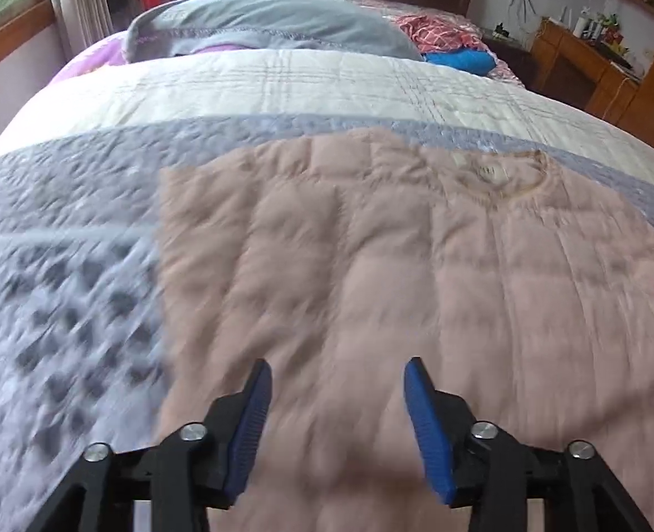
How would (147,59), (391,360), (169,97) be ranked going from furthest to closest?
(147,59)
(169,97)
(391,360)

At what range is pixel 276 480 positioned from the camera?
14.2 cm

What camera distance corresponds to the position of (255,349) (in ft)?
0.568

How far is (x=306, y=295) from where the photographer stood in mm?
194

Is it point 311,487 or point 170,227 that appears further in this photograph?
point 170,227

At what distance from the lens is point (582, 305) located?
0.644 feet

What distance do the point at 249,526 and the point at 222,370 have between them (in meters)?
0.083

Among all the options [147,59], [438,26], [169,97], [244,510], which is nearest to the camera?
[244,510]

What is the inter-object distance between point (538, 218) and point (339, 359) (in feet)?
0.727

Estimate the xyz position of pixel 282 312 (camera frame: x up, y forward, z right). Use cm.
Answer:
(-2.6, 18.8, -2.5)

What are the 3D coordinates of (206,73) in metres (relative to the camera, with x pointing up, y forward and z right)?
(0.261, 0.391, -0.164)

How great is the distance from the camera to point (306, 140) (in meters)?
0.270

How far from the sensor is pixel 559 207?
0.900ft

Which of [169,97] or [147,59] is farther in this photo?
[147,59]

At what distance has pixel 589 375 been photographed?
6.64 inches

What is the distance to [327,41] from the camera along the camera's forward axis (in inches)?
24.44

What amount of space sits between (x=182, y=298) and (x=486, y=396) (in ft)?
0.574

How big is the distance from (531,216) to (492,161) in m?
0.076

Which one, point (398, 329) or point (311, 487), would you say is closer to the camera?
point (311, 487)

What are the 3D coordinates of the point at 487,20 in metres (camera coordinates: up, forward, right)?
(1.906, 1.922, 1.209)

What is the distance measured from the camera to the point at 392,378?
0.561ft

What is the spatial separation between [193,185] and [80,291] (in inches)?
4.54

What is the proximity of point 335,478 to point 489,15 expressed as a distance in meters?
2.948
